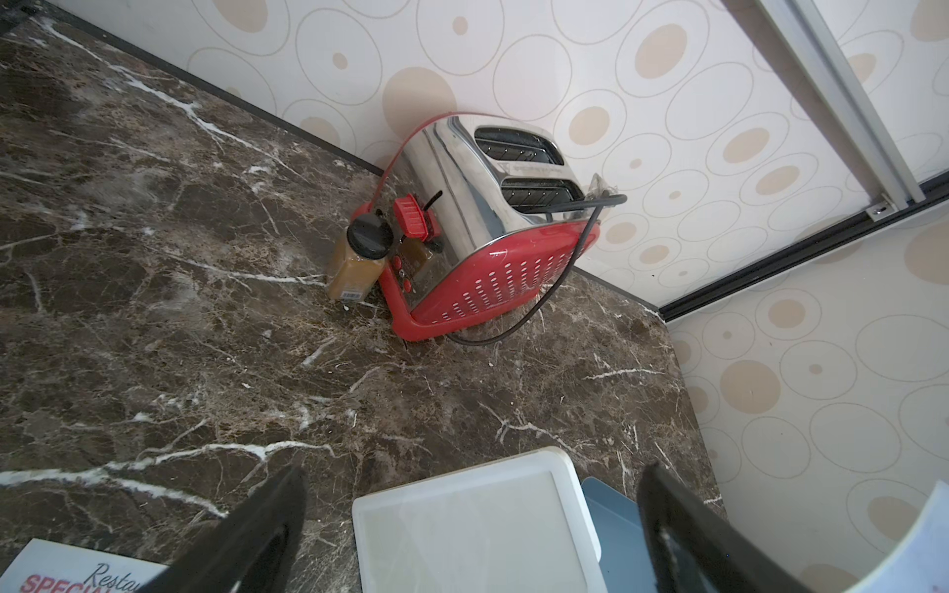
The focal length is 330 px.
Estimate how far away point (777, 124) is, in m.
0.487
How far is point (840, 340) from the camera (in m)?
0.608
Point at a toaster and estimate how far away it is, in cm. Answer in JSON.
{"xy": [479, 198], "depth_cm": 30.9}
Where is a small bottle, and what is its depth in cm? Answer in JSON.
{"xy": [364, 245], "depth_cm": 31.5}
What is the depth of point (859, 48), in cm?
40.4
